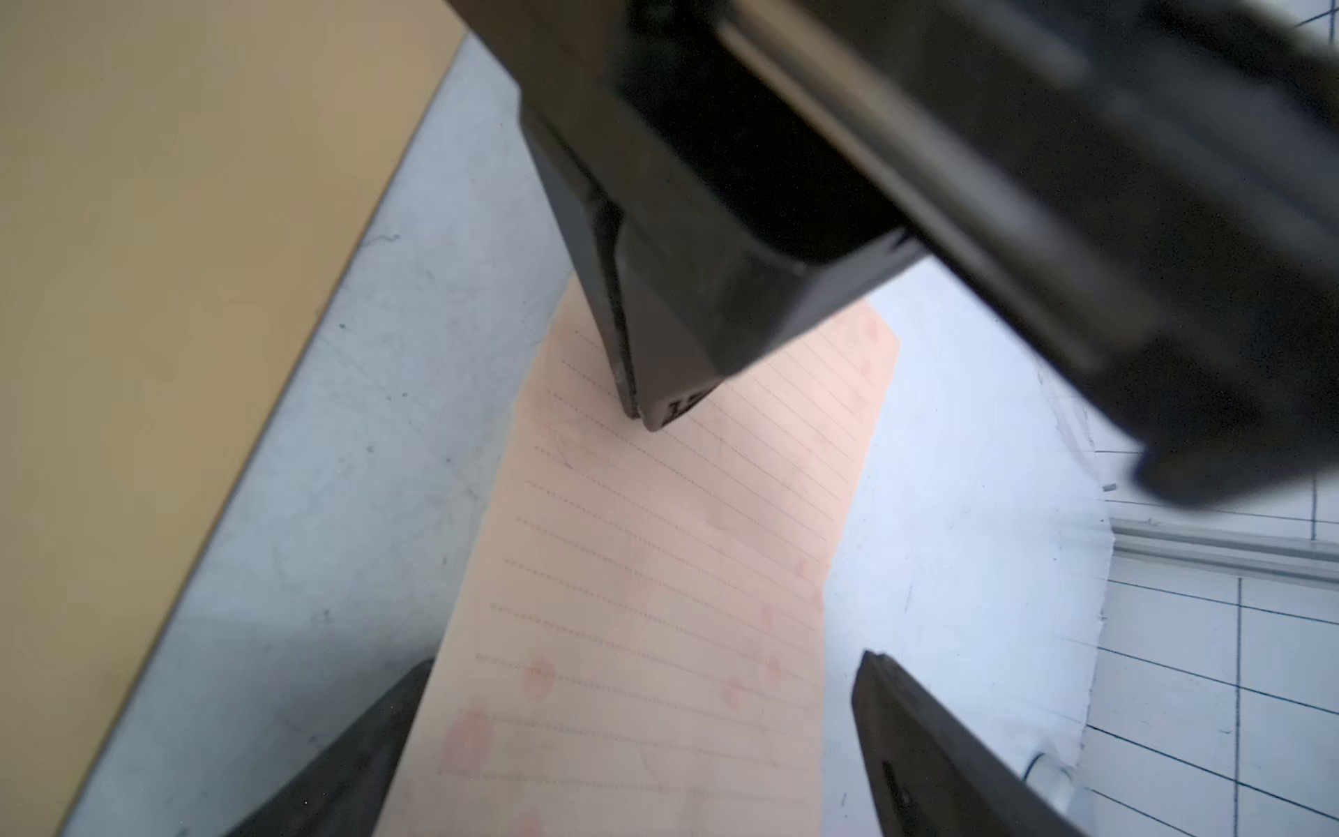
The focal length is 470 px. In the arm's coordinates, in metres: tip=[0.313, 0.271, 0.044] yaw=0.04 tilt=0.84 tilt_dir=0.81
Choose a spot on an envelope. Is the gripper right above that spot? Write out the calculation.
Envelope: pixel (183, 291)
Where the gripper would land: (593, 646)
Offset right in the image ≈ -0.075 m
Offset up in the image ≈ 0.067 m
Image right, in the arm's axes = (cos(yaw), sin(yaw)) = (cos(0.04), sin(0.04)) = (0.999, 0.040)
Image up, in the arm's axes = (-sin(yaw), cos(yaw)) = (-0.040, 0.999)
Move = offset right · image right + offset up · image up = -0.075 · (0.999, 0.040) + 0.067 · (-0.040, 0.999) = (-0.078, 0.064) m
Target = tip + move = (0.313, 0.271) + (-0.078, 0.064) = (0.235, 0.335) m
Length of the move = √((-0.078)² + 0.064²) = 0.101 m
Lined up (within 0.02 m)? 0.101 ≥ 0.02, so no
